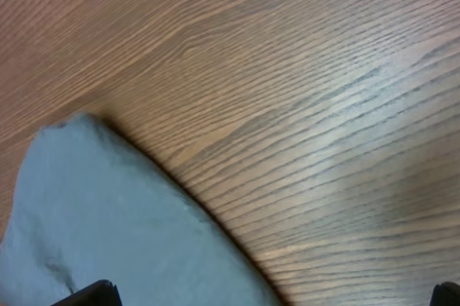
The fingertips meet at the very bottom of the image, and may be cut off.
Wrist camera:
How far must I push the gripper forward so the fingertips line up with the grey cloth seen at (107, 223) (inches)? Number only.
8.7
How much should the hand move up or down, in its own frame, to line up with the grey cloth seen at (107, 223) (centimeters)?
11.6 down
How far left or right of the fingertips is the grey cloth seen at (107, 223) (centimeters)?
17.5 left
